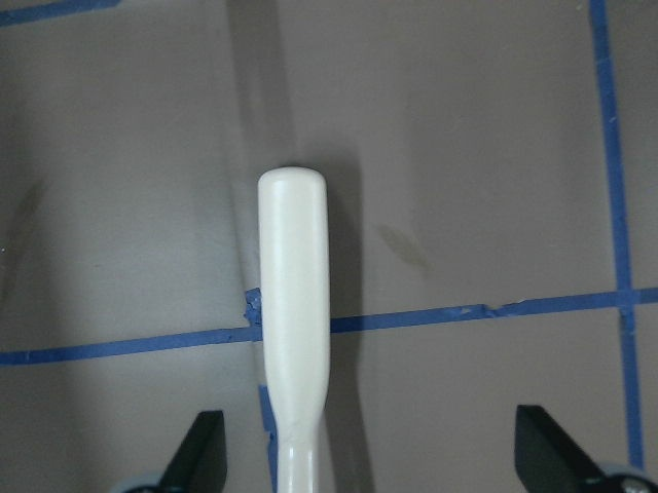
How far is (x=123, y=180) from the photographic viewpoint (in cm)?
30.7

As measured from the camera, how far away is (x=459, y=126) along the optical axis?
288 millimetres

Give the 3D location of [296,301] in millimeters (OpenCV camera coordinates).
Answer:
(-18, 29, 248)

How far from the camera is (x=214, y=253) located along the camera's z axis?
0.303 metres

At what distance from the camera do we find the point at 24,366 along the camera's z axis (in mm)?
319

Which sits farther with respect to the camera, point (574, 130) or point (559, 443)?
point (574, 130)

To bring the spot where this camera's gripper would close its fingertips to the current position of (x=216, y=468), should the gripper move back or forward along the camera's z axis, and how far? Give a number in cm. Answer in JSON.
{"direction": "back", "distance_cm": 2.5}

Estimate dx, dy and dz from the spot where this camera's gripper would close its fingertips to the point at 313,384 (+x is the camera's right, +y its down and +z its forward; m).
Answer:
(-0.021, 0.015, 0.092)

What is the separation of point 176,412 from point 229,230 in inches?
4.84

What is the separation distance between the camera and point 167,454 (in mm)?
310

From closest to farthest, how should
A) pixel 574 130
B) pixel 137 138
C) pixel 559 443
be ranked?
1. pixel 559 443
2. pixel 574 130
3. pixel 137 138

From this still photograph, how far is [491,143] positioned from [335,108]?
9.7 centimetres

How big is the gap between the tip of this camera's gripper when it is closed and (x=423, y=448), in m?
0.158

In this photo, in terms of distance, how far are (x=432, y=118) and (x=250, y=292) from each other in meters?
0.155

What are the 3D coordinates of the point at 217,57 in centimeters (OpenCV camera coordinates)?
(-7.1, -11.8, 29.8)

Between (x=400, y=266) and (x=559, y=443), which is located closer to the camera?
(x=559, y=443)

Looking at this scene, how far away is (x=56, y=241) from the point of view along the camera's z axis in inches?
12.32

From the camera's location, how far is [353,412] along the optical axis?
301mm

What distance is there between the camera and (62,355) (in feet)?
1.036

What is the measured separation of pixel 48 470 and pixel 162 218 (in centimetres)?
18.9

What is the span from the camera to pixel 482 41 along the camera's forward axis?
0.284 m

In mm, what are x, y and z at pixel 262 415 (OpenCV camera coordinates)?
(-43, 107, 303)

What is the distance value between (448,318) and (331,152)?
125mm

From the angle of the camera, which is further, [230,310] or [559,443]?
[230,310]

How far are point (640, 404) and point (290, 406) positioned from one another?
210 millimetres

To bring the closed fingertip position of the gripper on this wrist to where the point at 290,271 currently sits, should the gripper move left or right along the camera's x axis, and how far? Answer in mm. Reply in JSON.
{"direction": "left", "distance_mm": 33}

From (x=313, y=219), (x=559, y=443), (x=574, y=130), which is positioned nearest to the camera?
(x=559, y=443)
